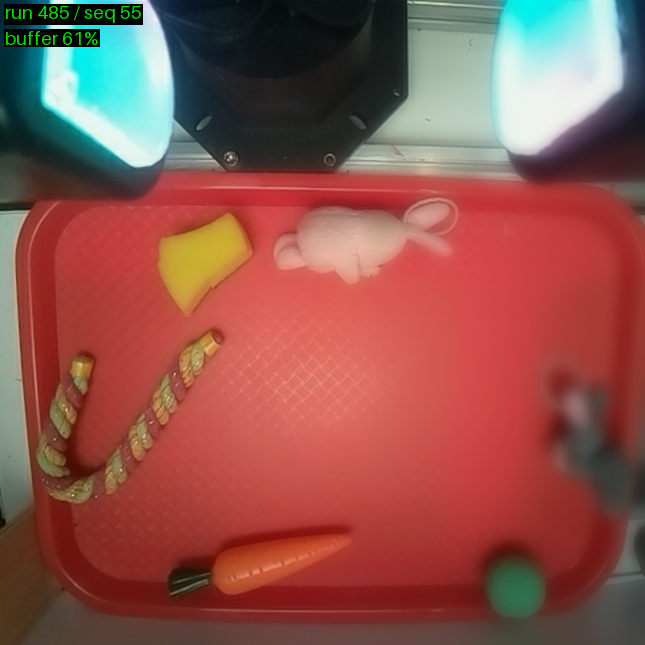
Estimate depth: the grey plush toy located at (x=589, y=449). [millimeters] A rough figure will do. roughly 298 mm
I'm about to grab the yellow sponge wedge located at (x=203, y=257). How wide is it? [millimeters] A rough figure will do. roughly 40 mm
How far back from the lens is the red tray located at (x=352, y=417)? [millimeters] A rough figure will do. roughly 318 mm
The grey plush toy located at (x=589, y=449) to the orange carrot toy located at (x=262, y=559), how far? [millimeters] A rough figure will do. roughly 241 mm
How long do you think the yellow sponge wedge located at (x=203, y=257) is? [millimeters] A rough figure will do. roughly 65 mm
